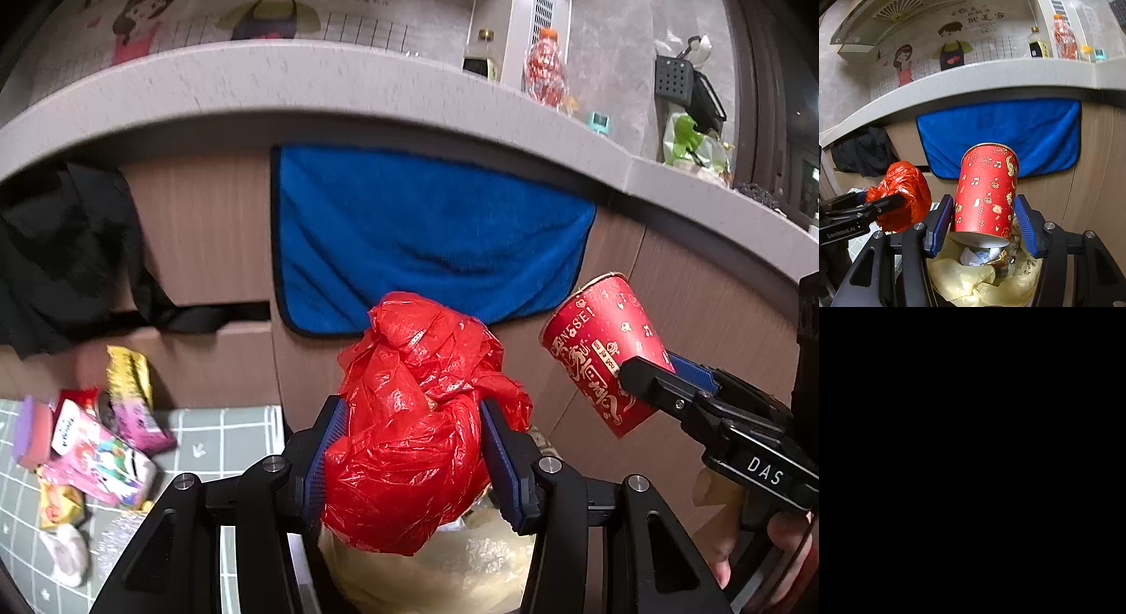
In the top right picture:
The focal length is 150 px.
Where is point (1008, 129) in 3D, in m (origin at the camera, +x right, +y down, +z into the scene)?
(0.070, -0.047, 0.276)

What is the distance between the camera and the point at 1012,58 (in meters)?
0.68

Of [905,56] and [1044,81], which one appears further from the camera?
[905,56]

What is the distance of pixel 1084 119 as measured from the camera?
0.23 m

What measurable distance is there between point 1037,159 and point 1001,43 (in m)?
0.75

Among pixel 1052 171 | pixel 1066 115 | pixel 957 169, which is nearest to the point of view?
pixel 1066 115

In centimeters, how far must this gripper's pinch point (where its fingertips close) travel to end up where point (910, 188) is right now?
9.7

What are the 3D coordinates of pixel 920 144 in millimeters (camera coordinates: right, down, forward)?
(-132, -24, 356)

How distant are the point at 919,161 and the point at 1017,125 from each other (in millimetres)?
267

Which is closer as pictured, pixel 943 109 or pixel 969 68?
pixel 969 68

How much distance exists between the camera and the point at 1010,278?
0.561ft

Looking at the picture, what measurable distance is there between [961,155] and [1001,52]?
0.71m

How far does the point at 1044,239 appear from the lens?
0.06m

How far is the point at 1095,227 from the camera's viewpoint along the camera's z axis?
210mm

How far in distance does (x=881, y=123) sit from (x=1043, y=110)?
42.2 centimetres

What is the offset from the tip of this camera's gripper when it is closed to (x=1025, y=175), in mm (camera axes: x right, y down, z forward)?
(105, 6, 174)

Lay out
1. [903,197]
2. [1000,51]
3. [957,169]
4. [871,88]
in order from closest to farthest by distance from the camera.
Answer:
[903,197] < [957,169] < [1000,51] < [871,88]

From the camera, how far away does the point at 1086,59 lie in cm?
30.6

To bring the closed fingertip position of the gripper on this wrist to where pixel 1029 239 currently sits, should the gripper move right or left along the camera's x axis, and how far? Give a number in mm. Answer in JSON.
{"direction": "right", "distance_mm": 22}

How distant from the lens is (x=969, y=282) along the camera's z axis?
6.32 inches

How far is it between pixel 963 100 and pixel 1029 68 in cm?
14.5

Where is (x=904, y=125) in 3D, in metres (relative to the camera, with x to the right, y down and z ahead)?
(-0.177, -0.074, 0.346)

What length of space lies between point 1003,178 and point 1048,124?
7.76 inches

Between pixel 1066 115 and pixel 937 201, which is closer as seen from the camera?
pixel 1066 115

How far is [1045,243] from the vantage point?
5.9 centimetres

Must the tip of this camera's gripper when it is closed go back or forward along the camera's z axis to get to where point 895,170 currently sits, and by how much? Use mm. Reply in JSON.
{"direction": "forward", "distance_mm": 51}

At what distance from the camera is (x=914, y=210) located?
0.16 meters
